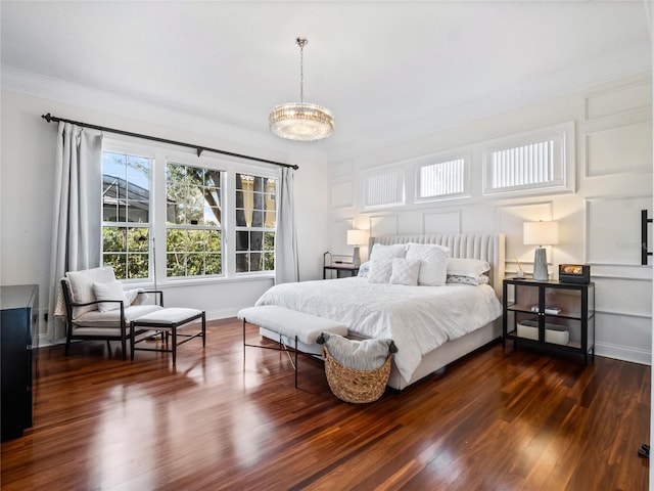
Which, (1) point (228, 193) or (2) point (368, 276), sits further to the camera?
(1) point (228, 193)

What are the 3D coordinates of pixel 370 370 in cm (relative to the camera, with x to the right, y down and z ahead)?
(30, 88, 230)

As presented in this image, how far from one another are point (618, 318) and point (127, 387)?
4.56 m

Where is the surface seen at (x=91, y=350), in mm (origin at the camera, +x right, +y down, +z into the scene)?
(-2546, 1132, 3547)

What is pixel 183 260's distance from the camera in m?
4.81

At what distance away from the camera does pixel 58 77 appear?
3.62 metres

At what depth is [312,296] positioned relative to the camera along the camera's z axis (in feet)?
10.7

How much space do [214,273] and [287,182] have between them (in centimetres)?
198

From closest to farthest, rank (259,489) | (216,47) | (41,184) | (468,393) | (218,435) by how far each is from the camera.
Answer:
(259,489), (218,435), (468,393), (216,47), (41,184)

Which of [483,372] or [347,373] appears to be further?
[483,372]

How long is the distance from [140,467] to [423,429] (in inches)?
63.2

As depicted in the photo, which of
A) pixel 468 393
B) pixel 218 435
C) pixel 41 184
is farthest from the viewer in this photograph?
pixel 41 184

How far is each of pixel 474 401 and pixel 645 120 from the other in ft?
10.1

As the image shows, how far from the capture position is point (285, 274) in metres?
5.64

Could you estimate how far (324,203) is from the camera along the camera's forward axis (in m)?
6.39

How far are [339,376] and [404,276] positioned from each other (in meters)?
1.77

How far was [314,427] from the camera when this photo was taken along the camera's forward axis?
207cm

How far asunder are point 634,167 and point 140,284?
5734mm

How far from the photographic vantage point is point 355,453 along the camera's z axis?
1.80m

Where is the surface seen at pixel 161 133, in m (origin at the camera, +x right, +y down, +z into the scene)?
(-2.28, -1.55, 4.54)

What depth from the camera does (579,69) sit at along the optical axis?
11.1 ft

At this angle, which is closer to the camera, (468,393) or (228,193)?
(468,393)

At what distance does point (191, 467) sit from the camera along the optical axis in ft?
5.56
